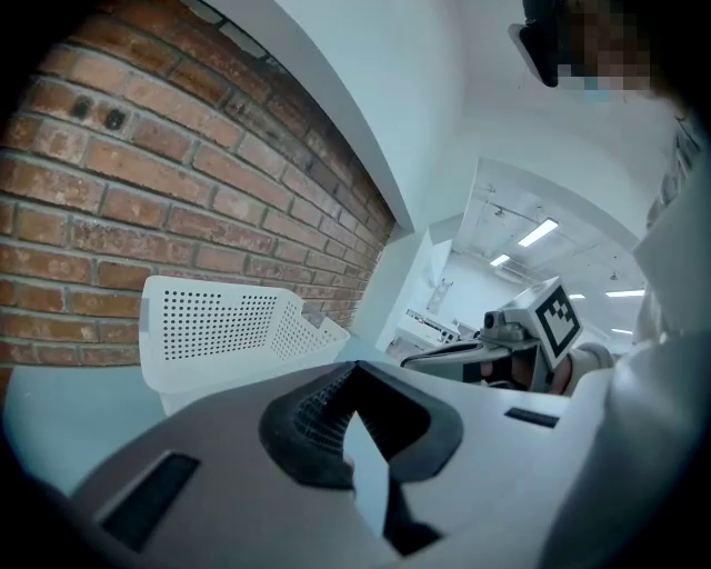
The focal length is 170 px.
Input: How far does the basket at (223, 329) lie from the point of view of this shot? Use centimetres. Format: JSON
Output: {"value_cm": 34.3}
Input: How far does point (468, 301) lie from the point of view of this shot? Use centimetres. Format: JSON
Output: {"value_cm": 499.8}
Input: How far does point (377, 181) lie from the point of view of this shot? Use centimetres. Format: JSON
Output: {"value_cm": 53.8}
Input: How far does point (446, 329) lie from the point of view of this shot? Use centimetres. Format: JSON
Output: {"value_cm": 257.6}
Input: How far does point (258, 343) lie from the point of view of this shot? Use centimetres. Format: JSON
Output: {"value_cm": 45.1}
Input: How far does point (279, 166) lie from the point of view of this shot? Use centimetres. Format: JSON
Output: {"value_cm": 31.5}
